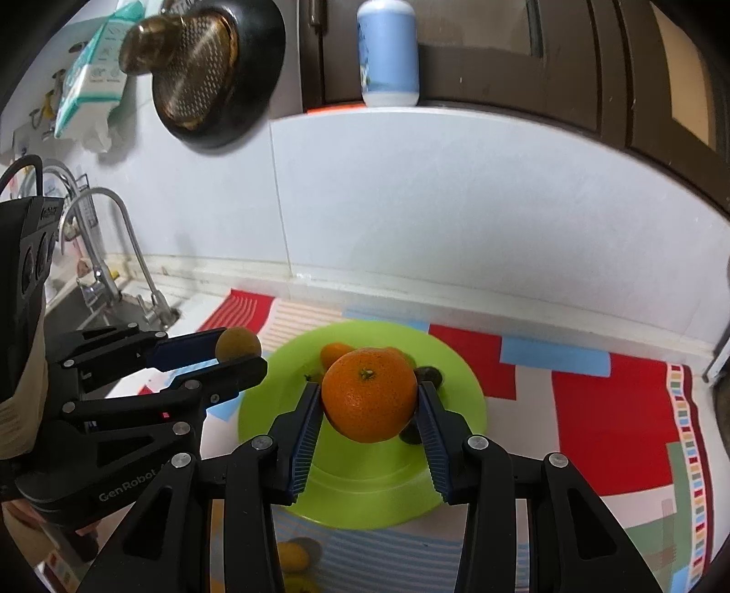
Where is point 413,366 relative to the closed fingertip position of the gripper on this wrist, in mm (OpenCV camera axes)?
(43, 16, 144)

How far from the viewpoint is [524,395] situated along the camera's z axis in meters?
0.25

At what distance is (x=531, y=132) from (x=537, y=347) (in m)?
0.23

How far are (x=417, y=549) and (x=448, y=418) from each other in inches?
5.68

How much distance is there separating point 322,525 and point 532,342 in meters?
0.28

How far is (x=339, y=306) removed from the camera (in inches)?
13.64

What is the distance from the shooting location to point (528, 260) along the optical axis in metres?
0.26

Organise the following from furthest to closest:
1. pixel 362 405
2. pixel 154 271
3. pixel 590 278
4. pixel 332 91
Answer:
pixel 154 271, pixel 332 91, pixel 590 278, pixel 362 405

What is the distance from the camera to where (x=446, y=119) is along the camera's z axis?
7.86 inches

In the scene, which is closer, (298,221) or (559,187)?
(559,187)

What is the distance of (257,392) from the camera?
244mm

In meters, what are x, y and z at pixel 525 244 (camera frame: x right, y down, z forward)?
(0.157, -0.070, 0.246)

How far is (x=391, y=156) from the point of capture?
0.24 meters

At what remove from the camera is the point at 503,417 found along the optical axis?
231 mm

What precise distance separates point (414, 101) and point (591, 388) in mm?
360

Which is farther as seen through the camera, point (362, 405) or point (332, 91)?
point (332, 91)

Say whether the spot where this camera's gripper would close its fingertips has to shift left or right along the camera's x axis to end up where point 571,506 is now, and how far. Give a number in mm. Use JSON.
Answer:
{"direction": "right", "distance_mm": 54}

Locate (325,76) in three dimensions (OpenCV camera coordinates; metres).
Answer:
(-0.054, -0.288, 0.248)

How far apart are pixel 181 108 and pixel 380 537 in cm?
46.2

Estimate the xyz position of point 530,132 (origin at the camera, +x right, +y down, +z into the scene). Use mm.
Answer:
(142, -160, 179)

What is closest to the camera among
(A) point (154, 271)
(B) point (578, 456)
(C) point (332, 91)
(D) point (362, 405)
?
(D) point (362, 405)

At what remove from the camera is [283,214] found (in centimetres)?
31.1

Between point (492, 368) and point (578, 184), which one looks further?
point (492, 368)

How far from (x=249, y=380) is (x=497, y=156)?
0.855ft

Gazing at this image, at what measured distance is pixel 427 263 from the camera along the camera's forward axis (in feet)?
0.97

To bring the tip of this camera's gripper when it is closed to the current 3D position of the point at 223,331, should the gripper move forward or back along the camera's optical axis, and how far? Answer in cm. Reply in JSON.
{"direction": "forward", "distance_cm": 2.3}

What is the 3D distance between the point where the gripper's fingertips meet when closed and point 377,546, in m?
0.13
